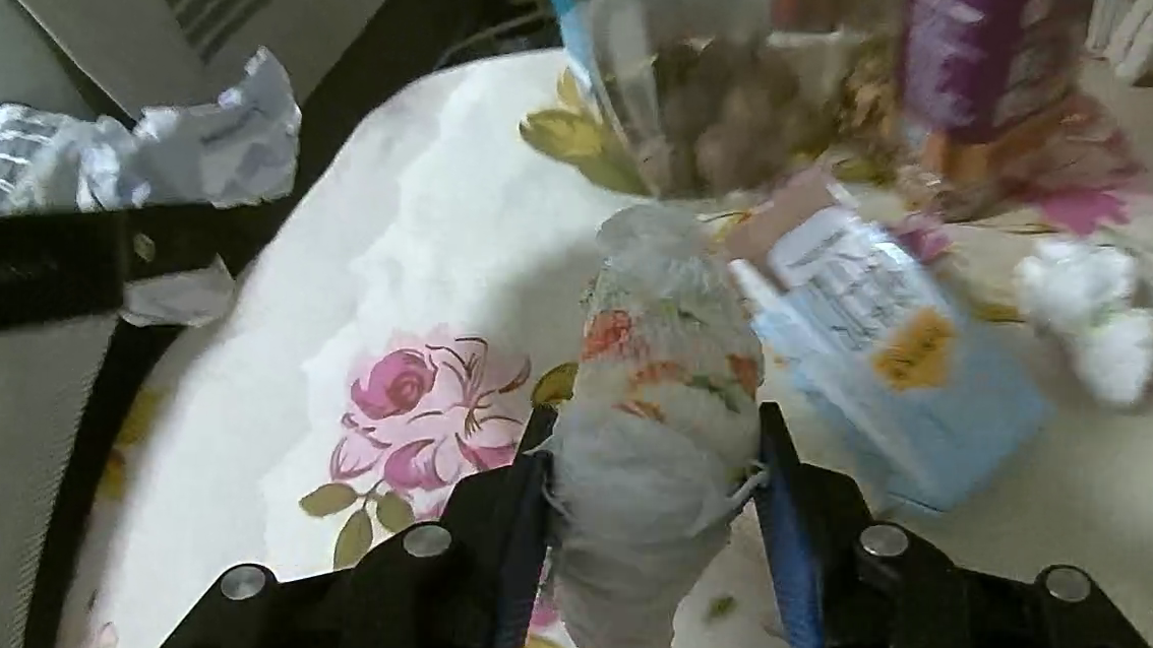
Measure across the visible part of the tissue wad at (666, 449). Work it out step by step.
Real span ≈ 3.5 cm
Opposite edges: (557, 422), (754, 471)
Apparent span = sqrt((754 - 557)^2 + (471 - 422)^2) = 203 px
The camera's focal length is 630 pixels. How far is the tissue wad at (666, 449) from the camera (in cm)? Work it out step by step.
Distance = focal length * real span / apparent span = 630 * 3.5 / 203 = 10.9 cm
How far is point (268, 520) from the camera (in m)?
0.217
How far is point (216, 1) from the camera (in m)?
0.412
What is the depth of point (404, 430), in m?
0.237
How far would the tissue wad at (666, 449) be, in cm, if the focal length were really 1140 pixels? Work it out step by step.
Distance = focal length * real span / apparent span = 1140 * 3.5 / 203 = 19.7 cm
